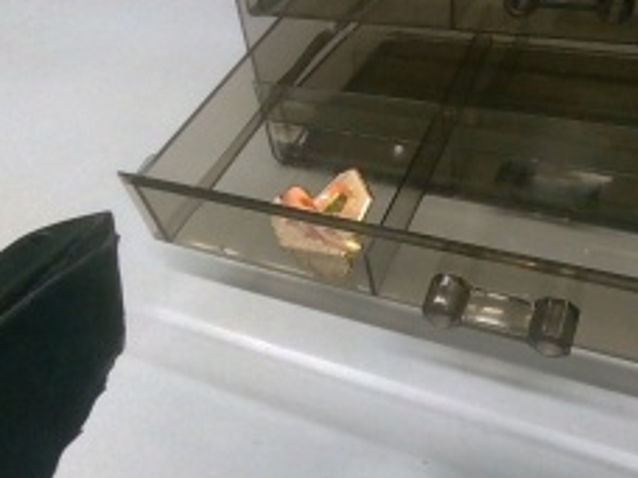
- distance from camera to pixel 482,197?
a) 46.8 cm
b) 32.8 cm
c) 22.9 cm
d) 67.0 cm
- c)
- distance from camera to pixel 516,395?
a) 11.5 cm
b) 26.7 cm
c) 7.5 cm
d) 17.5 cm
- d)
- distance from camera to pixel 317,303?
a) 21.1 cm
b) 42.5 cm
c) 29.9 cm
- a)
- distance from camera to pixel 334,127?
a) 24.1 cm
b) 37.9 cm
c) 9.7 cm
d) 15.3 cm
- a)
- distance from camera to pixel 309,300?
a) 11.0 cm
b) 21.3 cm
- b)
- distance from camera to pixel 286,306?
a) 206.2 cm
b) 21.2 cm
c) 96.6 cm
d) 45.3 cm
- b)
